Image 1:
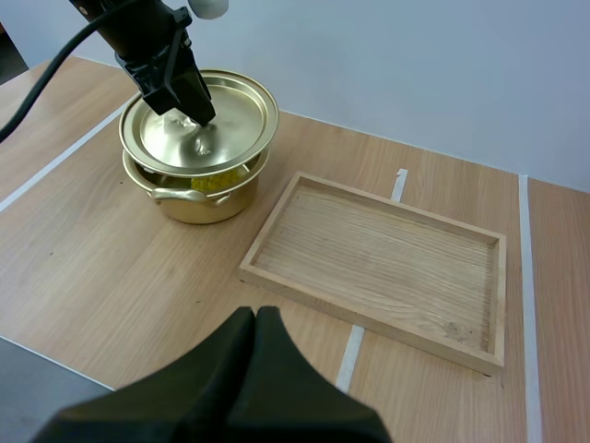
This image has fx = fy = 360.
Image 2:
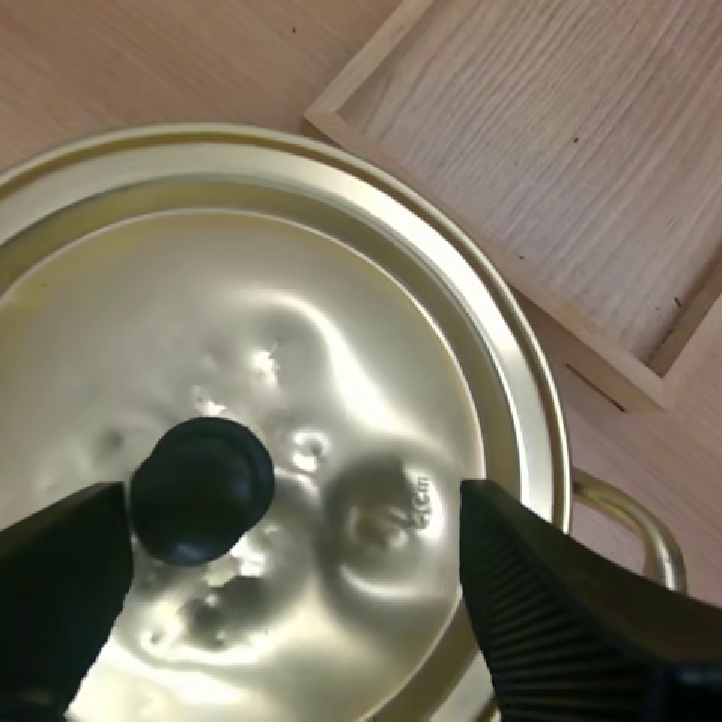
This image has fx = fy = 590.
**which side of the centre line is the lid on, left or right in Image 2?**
left

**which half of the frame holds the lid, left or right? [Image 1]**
left

